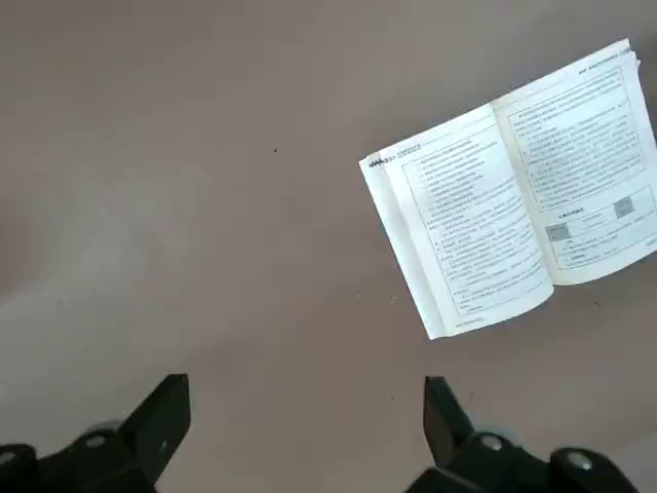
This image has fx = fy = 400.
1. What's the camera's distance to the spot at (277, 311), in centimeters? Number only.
47.6
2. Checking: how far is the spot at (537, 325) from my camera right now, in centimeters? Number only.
51.1
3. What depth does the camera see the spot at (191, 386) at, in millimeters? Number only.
482
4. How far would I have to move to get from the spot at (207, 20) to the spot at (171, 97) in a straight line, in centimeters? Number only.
8.8
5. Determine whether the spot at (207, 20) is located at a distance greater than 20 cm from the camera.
yes
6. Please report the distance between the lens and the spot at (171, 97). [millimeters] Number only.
423
